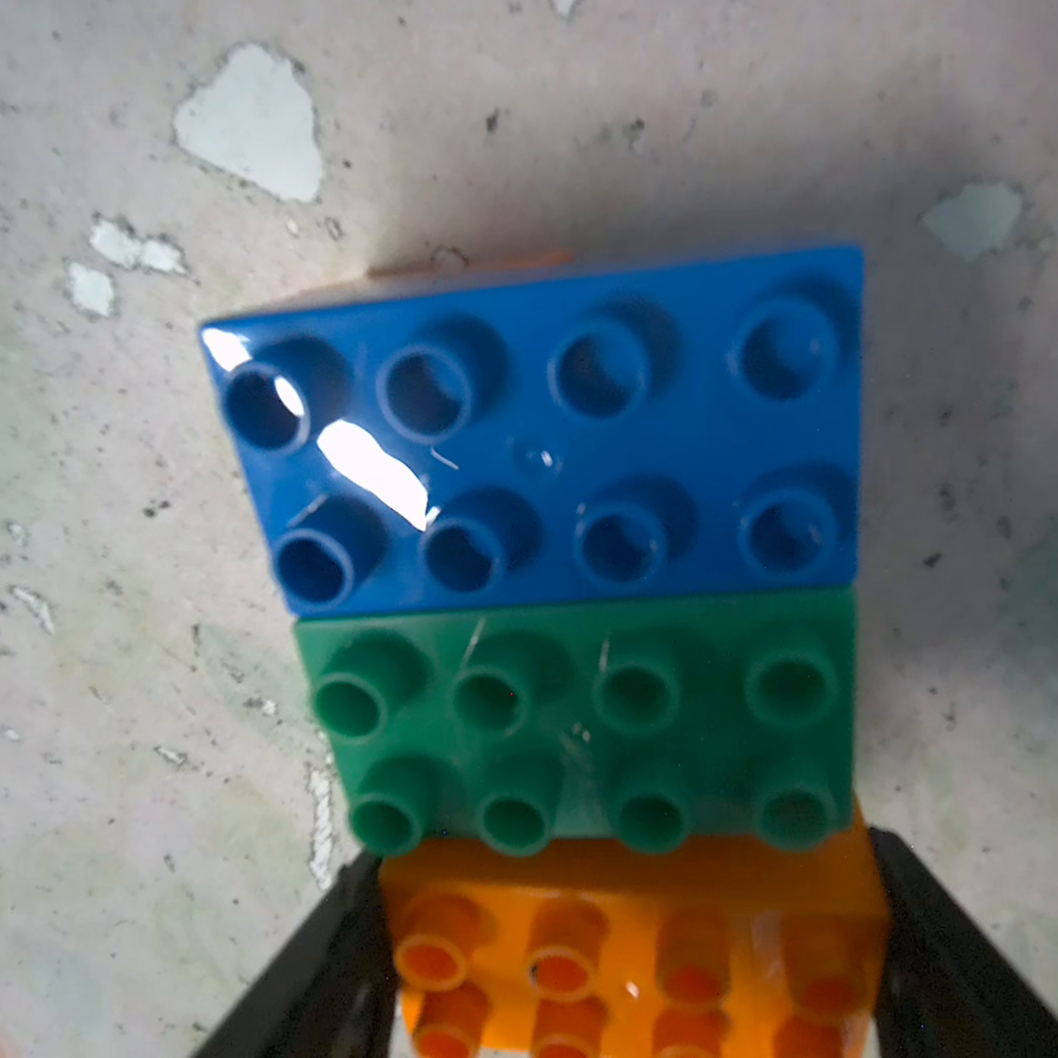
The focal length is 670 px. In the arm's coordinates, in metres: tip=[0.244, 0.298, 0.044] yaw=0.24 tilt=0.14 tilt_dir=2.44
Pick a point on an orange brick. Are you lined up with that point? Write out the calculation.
Orange brick: pixel (629, 950)
Spot straight below the gripper: (617, 864)
Gap right in the image ≈ 0.002 m
Gap up in the image ≈ 0.001 m
Image right, in the arm's axes = (cos(yaw), sin(yaw)) = (cos(0.24), sin(0.24)) = (0.971, 0.238)
Image up, in the arm's axes = (-sin(yaw), cos(yaw)) = (-0.238, 0.971)
Move = gap right × image right + gap up × image up = 0.002 × (0.971, 0.238) + 0.001 × (-0.238, 0.971) = (0.002, 0.001) m
Goal = tip + move = (0.244, 0.298) + (0.002, 0.001) = (0.246, 0.299) m
Distance to move = √(0.002² + 0.001²) = 0.002 m
Lined up (within 0.02 m)? 0.002 < 0.02, so yes
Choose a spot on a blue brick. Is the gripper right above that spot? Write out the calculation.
Blue brick: pixel (537, 433)
Spot straight below the gripper: (617, 864)
Gap right in the image ≈ -0.008 m
Gap up in the image ≈ 0.062 m
Image right, in the arm's axes = (cos(yaw), sin(yaw)) = (cos(0.24), sin(0.24)) = (0.971, 0.238)
Image up, in the arm's axes = (-sin(yaw), cos(yaw)) = (-0.238, 0.971)
Move = gap right × image right + gap up × image up = -0.008 × (0.971, 0.238) + 0.062 × (-0.238, 0.971) = (-0.023, 0.058) m
Goal = tip + move = (0.244, 0.298) + (-0.023, 0.058) = (0.221, 0.356) m
Distance to move = √((-0.023)² + 0.058²) = 0.062 m
Lined up (within 0.02 m)? 0.062 ≥ 0.02, so no
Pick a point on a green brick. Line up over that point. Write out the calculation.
Green brick: pixel (577, 722)
Spot straight below the gripper: (617, 864)
Gap right in the image ≈ -0.004 m
Gap up in the image ≈ 0.031 m
Image right, in the arm's axes = (cos(yaw), sin(yaw)) = (cos(0.24), sin(0.24)) = (0.971, 0.238)
Image up, in the arm's axes = (-sin(yaw), cos(yaw)) = (-0.238, 0.971)
Move = gap right × image right + gap up × image up = -0.004 × (0.971, 0.238) + 0.031 × (-0.238, 0.971) = (-0.011, 0.029) m
Goal = tip + move = (0.244, 0.298) + (-0.011, 0.029) = (0.233, 0.327) m
Distance to move = √((-0.011)² + 0.029²) = 0.031 m
Lined up before moving (within 0.02 m)? 0.031 ≥ 0.02, so no
